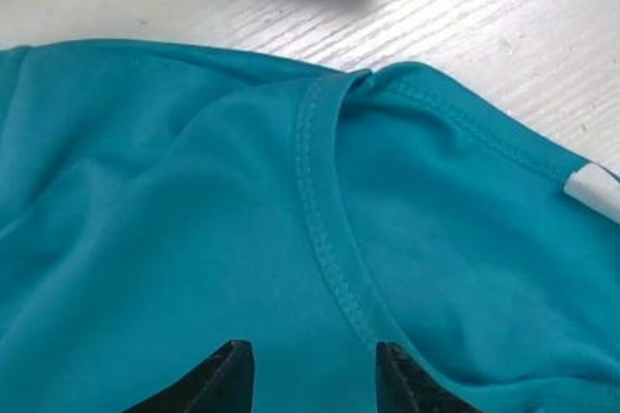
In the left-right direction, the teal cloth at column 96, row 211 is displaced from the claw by 71 mm left.
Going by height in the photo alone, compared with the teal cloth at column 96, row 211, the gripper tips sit lower.
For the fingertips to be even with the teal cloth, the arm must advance 54 mm.
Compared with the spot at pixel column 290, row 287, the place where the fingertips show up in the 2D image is lower.
